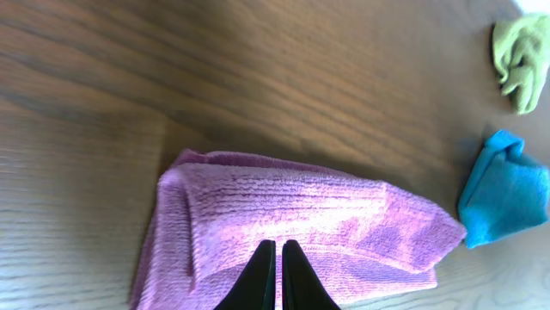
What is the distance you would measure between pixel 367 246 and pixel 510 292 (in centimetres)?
49.6

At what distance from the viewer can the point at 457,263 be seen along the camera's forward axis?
1.293 ft

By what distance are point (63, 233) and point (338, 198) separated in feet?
0.534

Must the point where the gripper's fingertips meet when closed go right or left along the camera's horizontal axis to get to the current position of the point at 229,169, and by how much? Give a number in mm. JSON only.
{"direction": "left", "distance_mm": 25}

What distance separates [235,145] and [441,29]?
33.4 cm

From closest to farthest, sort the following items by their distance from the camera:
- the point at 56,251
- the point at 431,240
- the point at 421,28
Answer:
the point at 56,251, the point at 431,240, the point at 421,28

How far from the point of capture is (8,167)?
4.99 inches

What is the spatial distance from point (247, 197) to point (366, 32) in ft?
0.702

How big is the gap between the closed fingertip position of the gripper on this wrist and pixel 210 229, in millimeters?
59

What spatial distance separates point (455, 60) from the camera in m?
0.385

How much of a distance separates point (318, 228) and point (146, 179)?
0.396 ft

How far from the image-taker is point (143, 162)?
159 mm

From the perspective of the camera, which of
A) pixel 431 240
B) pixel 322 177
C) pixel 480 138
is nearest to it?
pixel 322 177

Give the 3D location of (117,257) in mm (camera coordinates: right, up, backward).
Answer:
(-88, -56, -152)

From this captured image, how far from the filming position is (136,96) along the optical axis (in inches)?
6.16

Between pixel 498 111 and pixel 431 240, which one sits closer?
pixel 431 240

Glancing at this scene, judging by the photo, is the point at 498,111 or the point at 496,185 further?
the point at 498,111

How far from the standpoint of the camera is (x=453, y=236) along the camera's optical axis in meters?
0.278

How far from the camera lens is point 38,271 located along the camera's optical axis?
0.133 m

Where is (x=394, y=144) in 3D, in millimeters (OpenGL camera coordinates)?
(126, 12, -300)

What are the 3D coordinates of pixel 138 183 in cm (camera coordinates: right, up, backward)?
(-7.8, -1.6, -15.8)

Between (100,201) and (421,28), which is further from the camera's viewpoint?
(421,28)

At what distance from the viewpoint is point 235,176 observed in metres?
0.152

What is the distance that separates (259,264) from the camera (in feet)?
0.242

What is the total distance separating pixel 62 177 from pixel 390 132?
280mm

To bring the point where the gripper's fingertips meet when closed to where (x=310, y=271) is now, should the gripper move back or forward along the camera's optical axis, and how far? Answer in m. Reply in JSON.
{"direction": "back", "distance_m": 0.025}

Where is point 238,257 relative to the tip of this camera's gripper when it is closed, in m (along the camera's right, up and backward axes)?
(-0.021, -0.025, -0.067)
